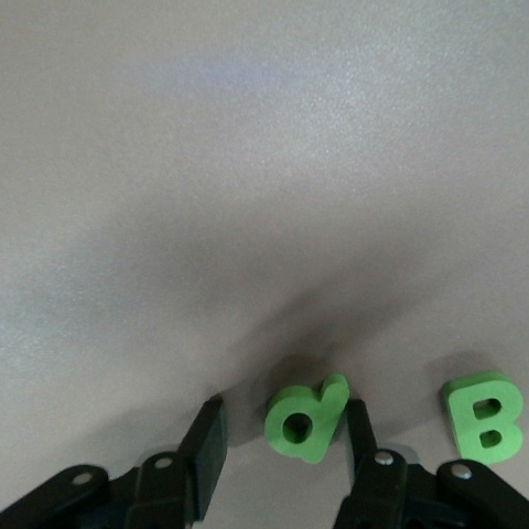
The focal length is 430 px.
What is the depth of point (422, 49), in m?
0.13
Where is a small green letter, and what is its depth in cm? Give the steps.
Pixel: (484, 402)
Edge pixels: (476, 373), (500, 460)
Span in the image = √((500 − 476)² + (460 − 373)²) = 90 px
True span ≈ 3.3 cm
Depth = focal length × true span ÷ span in the image = 430 × 3.3 ÷ 90 = 15.8 cm
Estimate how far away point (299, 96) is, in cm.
13.3
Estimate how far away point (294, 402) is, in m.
0.14
